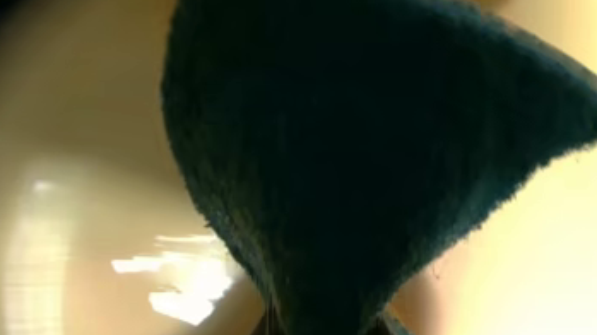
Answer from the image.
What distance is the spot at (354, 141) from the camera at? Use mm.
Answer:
75 mm.
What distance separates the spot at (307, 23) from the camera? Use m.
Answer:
0.077 m.
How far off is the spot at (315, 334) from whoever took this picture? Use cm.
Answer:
7.6 cm.
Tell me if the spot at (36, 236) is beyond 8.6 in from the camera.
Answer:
No.
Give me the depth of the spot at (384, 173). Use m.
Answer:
0.075 m.
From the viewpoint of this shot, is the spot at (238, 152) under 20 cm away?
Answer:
Yes.
